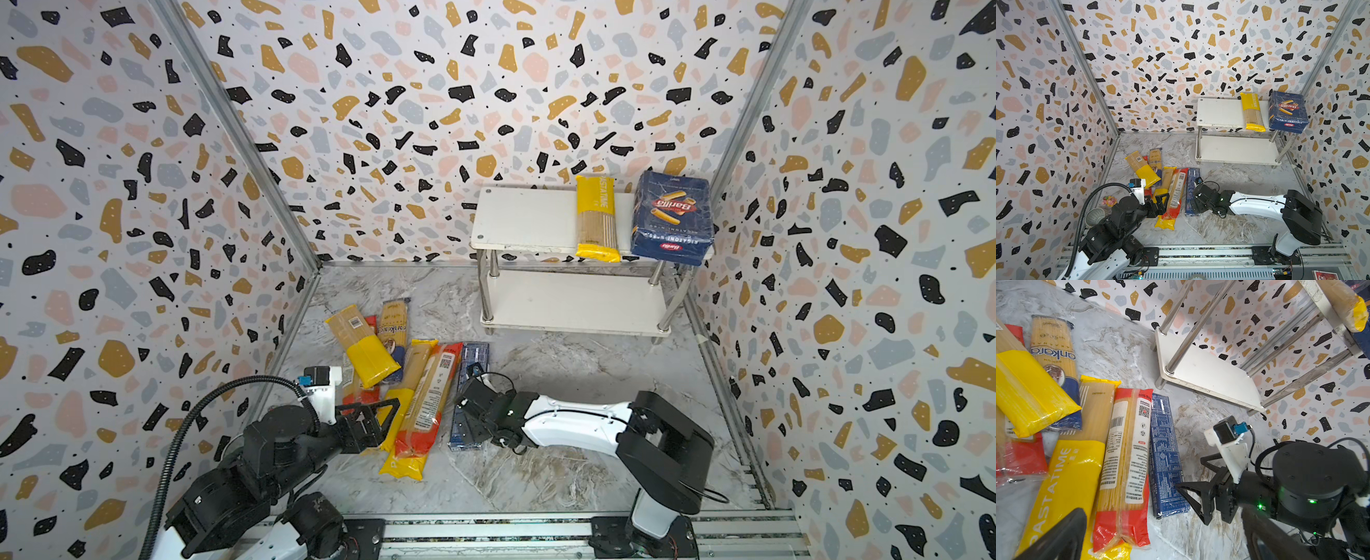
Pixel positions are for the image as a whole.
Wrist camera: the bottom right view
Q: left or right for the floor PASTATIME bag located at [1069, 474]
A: Left.
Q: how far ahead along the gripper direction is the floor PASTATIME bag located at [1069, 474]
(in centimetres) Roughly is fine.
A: Around 13cm.
